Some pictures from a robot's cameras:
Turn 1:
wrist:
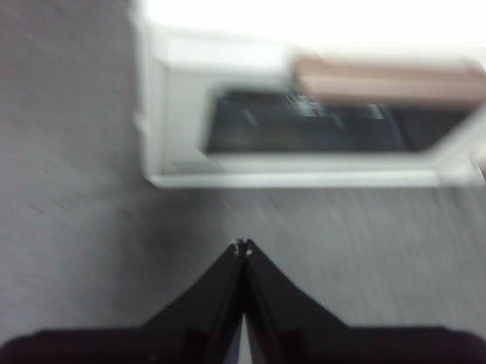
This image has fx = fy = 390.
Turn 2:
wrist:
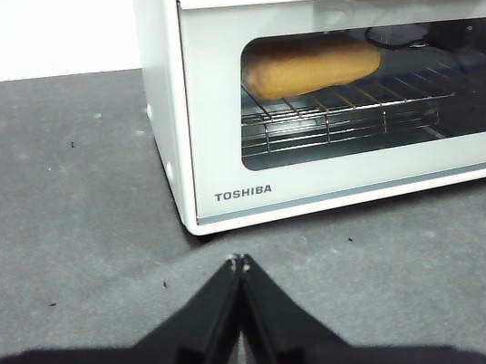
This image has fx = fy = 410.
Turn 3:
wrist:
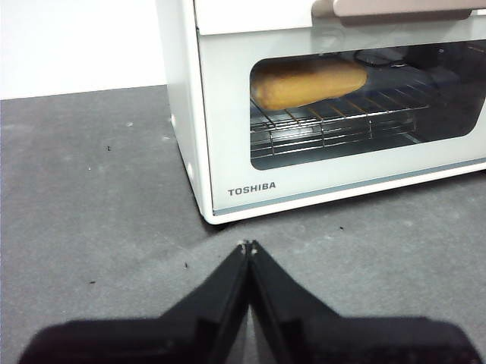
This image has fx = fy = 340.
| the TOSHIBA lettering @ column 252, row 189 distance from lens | 29 centimetres |
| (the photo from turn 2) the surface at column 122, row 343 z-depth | 25 centimetres |
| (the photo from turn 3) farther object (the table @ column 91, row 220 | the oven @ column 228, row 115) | the table |
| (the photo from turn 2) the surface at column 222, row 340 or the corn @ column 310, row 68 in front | the surface at column 222, row 340 |
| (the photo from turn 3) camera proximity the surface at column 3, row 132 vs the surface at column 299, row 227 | the surface at column 299, row 227 |
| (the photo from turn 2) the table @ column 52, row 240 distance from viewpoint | 32 centimetres |
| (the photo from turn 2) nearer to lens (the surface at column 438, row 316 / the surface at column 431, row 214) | the surface at column 438, row 316 |
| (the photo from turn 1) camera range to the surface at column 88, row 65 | 44 centimetres |
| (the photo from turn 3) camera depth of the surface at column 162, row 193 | 37 centimetres |
